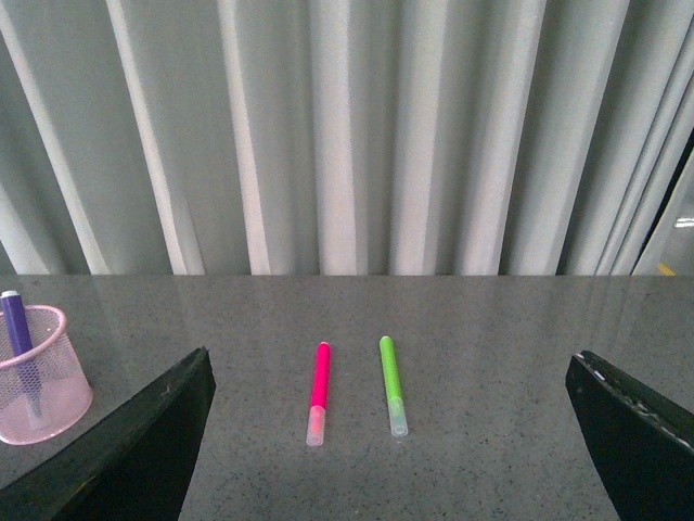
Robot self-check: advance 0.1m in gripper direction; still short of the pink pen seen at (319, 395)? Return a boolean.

True

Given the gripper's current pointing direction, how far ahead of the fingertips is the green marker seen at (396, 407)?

0.217m.

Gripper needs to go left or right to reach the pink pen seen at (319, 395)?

Left.

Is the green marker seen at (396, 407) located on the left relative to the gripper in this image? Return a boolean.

False

